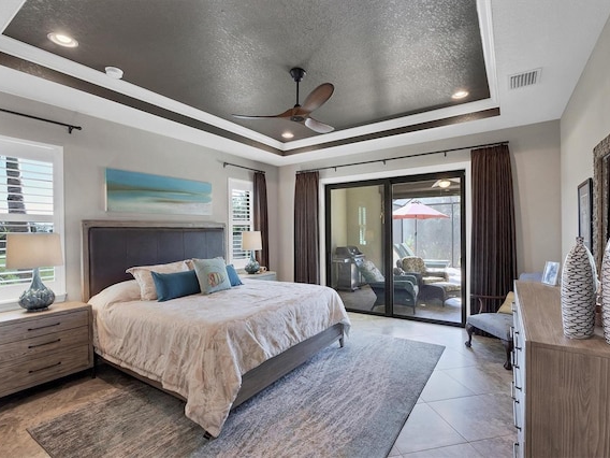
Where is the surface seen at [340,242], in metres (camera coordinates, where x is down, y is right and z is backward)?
(0.24, 0.65, -5.67)

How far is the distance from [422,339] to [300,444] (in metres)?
2.49

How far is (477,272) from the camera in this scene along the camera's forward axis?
4102 mm

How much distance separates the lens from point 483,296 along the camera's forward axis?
13.1ft

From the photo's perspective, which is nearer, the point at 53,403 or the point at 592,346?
the point at 592,346

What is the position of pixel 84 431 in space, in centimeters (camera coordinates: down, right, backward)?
(143, -156, -229)

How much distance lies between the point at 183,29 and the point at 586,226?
343cm

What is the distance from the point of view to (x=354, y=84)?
3.28m

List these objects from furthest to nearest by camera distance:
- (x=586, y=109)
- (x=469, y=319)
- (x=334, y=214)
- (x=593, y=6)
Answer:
(x=334, y=214), (x=469, y=319), (x=586, y=109), (x=593, y=6)

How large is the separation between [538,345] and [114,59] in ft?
11.6

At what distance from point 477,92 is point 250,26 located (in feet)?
8.49

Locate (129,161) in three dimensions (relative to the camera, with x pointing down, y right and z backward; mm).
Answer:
(-809, -2112, -3891)

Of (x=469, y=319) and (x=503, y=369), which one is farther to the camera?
(x=469, y=319)

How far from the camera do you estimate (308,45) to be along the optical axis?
8.48 ft

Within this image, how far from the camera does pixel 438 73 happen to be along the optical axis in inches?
121

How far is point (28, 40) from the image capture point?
2.51 metres

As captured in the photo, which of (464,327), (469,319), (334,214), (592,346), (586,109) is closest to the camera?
(592,346)

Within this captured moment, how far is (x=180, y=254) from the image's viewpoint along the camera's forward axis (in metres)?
4.31

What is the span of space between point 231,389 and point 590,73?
11.4 feet

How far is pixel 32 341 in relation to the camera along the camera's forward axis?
274 cm

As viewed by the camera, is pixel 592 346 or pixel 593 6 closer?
pixel 592 346

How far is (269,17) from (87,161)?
2.57 metres

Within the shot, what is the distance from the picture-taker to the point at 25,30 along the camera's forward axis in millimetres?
2392
